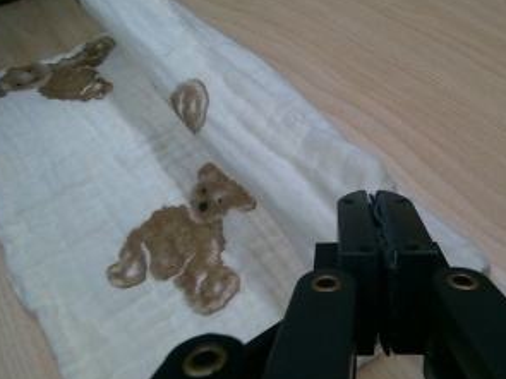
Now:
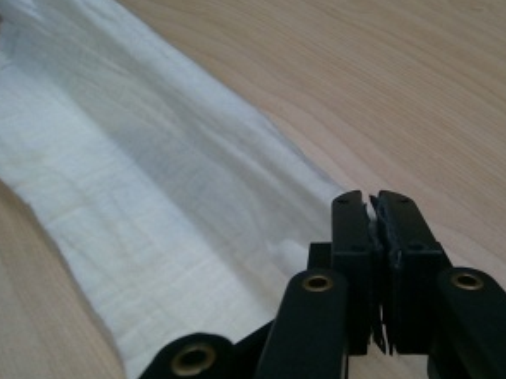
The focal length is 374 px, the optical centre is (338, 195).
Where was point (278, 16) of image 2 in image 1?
[332, 15]
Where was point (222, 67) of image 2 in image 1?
[279, 68]
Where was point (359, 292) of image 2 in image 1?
on the gripper
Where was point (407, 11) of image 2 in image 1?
[463, 11]
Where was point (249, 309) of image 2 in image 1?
hidden
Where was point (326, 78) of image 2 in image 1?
[386, 80]
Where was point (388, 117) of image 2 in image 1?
[452, 122]
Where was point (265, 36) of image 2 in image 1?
[320, 36]
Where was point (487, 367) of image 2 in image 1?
on the gripper
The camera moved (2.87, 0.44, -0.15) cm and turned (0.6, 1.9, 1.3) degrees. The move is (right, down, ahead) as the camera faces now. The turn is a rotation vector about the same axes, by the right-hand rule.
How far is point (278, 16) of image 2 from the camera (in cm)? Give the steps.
Same point in image 1: (332, 15)
Lens distortion: small
Without the rotation = (332, 15) rotated by (-0.6, -1.9, -1.3) degrees = (316, 20)
Parallax in x = 316 − 278 = 38 px
Pixels from centre = 316 − 338 = -22 px
Depth = (focal length × move right − pixels from centre × move ahead) / parallax = (374 × 2.87 − (-22) × (-0.15)) / 38 = (1073.38 − 3.3) / 38 = 1070.08 / 38 = 28.2 cm
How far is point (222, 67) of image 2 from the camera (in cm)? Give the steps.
Same point in image 1: (279, 68)
Lens distortion: small
Without the rotation = (279, 68) rotated by (-0.6, -1.9, -1.3) degrees = (264, 73)
Parallax in x = 264 − 222 = 42 px
Pixels from centre = 264 − 338 = -74 px
Depth = (focal length × move right − pixels from centre × move ahead) / parallax = (374 × 2.87 − (-74) × (-0.15)) / 42 = (1073.38 − 11.1) / 42 = 1062.28 / 42 = 25.3 cm
